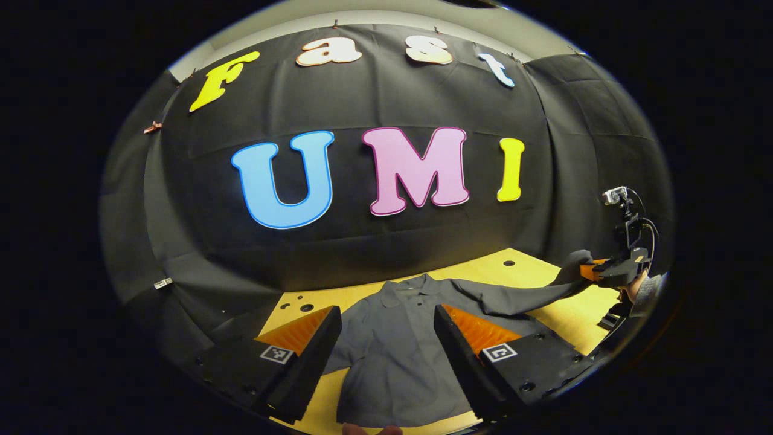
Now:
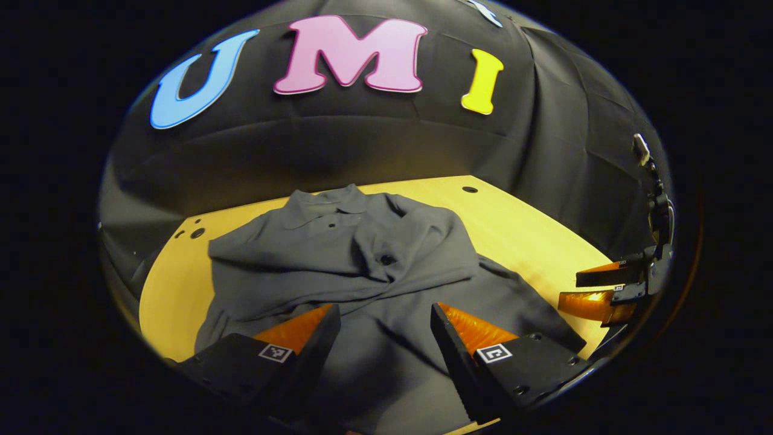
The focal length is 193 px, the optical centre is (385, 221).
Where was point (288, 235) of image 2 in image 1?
[391, 312]
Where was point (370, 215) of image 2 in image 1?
[443, 295]
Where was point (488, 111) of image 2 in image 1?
[517, 196]
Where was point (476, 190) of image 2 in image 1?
[513, 262]
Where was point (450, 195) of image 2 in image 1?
[495, 271]
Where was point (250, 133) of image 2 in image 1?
[351, 240]
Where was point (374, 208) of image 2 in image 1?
[445, 290]
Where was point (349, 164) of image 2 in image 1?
[423, 258]
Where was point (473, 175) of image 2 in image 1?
[511, 247]
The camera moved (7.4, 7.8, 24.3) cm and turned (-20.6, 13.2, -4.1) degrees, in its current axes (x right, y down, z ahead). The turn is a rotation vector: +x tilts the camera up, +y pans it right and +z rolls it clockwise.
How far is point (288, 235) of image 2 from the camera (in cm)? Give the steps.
Match in image 1: (391, 312)
Lens distortion: too large to triangulate
Depth by eye ≈ 37.4 cm
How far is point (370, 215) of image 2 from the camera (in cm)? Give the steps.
Match in image 1: (443, 295)
Lens distortion: too large to triangulate
Depth by eye ≈ 44.0 cm
